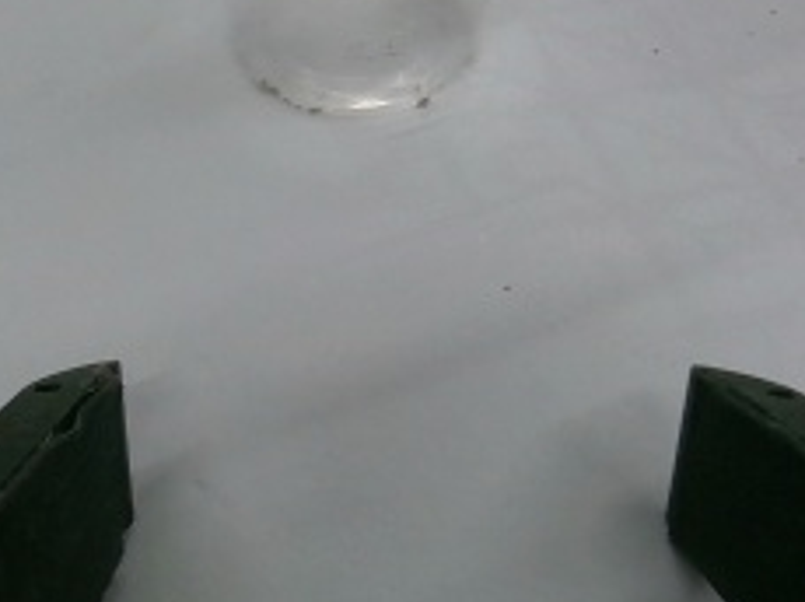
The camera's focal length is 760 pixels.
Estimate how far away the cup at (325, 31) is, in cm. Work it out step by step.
True size ≈ 4.9 cm
Opposite edges: (232, 31), (477, 31)
Size in pixels = 477 − 232 = 245 px
Distance from the camera = focal length × true size / size in pixels = 760 × 4.9 / 245 = 15.2 cm
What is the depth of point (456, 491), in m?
0.11
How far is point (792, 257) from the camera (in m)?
0.12
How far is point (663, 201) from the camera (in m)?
0.13
